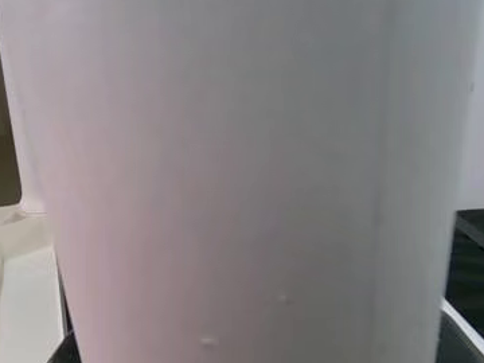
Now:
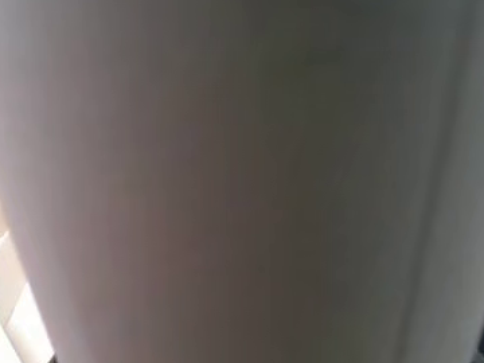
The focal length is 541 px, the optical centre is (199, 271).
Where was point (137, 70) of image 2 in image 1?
out of view
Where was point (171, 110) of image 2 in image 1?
out of view
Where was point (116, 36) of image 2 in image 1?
out of view
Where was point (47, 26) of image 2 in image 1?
out of view
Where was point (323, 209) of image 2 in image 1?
out of view
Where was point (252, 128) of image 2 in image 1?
out of view
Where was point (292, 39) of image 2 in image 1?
out of view
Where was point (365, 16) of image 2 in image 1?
out of view
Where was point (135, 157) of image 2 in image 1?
out of view
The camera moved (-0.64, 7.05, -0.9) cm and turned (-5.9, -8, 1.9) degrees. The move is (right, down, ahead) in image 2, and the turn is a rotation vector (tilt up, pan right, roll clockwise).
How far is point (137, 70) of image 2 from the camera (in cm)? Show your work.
Same point in image 1: out of view, so can't triangulate
Estimated depth ≈ 4.4 cm
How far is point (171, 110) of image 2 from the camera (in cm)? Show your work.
Same point in image 1: out of view, so can't triangulate
Estimated depth ≈ 4.5 cm
